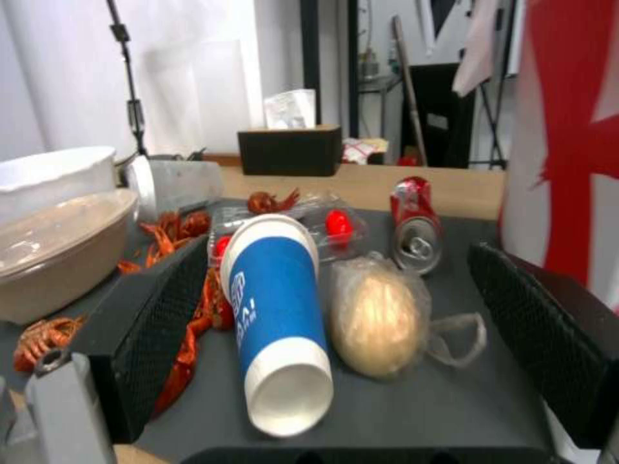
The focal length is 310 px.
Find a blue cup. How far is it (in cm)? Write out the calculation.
Pixel: (277, 310)
Edge pixels: (235, 330), (322, 320)
Size in pixels = √((322 − 235)² + (330 − 320)²) = 88 px
Physical size ≈ 6.4 cm
Depth = focal length × physical size ÷ size in pixels = 310 × 6.4 ÷ 88 = 22.5 cm
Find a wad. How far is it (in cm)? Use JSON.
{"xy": [378, 318], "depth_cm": 24.3}
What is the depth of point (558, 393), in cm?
8.0
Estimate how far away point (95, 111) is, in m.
1.00
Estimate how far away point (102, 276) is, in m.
0.39
